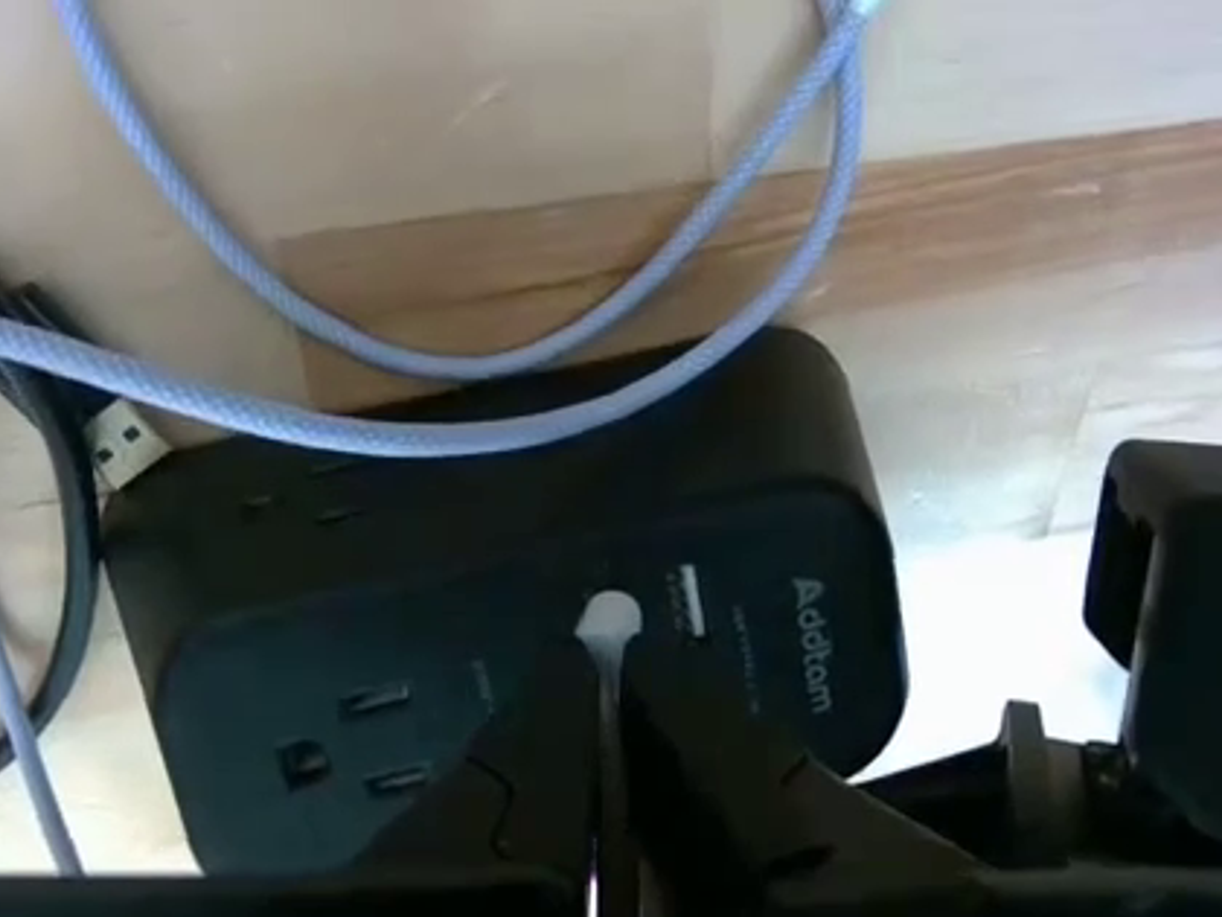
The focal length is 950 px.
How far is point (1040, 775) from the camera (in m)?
0.141
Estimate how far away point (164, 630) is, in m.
0.137
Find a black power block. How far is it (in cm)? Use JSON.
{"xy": [350, 592], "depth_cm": 13.3}
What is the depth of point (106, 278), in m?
0.148
